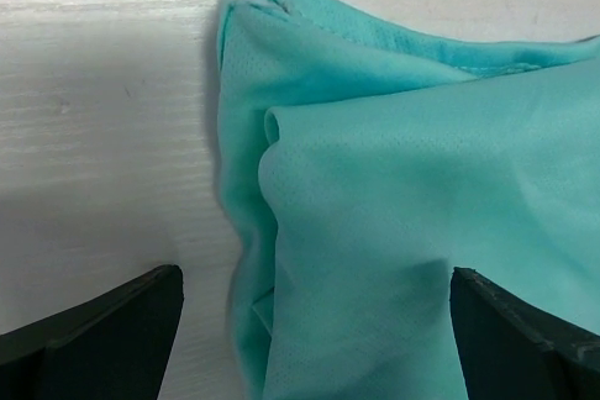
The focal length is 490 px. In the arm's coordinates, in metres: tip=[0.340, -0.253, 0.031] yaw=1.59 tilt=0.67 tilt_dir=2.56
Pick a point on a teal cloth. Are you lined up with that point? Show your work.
Teal cloth: at (395, 156)
Spot straight below the gripper: (312, 277)
Offset right in the picture ≈ 0.023 m
Offset up in the picture ≈ 0.037 m
Picture right, in the arm's axes = (cos(yaw), sin(yaw)) = (cos(1.59), sin(1.59)) = (-0.019, 1.000)
Picture up, in the arm's axes = (-sin(yaw), cos(yaw)) = (-1.000, -0.019)
Move = offset right × picture right + offset up × picture up = 0.023 × (-0.019, 1.000) + 0.037 × (-1.000, -0.019) = (-0.037, 0.022) m
Goal = tip + move = (0.340, -0.253) + (-0.037, 0.022) = (0.303, -0.231) m
Distance to move = √((-0.037)² + 0.022²) = 0.043 m
Lined up (within 0.02 m)? 0.043 ≥ 0.02, so no
